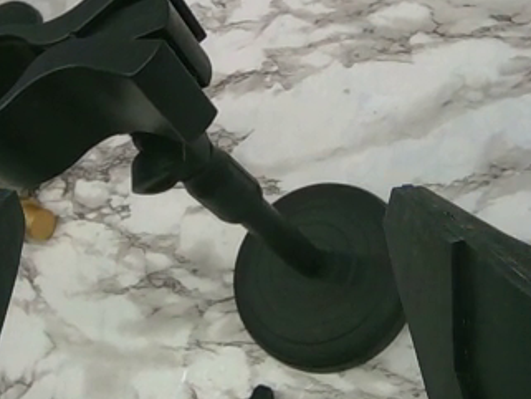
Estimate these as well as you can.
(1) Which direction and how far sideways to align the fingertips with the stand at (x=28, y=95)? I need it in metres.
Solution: 0.057 metres to the left
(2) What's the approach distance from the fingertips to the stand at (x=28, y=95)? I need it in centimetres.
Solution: 5.8 centimetres
